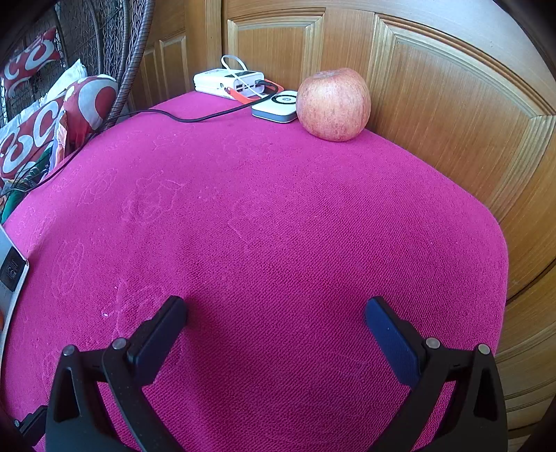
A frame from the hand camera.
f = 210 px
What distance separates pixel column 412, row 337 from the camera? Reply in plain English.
Approximately 2.6 inches.

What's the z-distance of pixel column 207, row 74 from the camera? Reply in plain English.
Approximately 12.3 inches.

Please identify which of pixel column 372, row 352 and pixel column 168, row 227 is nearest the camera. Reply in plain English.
Closer: pixel column 372, row 352

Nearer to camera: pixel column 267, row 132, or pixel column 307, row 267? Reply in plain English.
Should be pixel column 307, row 267.

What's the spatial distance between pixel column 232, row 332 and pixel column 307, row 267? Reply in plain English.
About 2.2 inches apart.

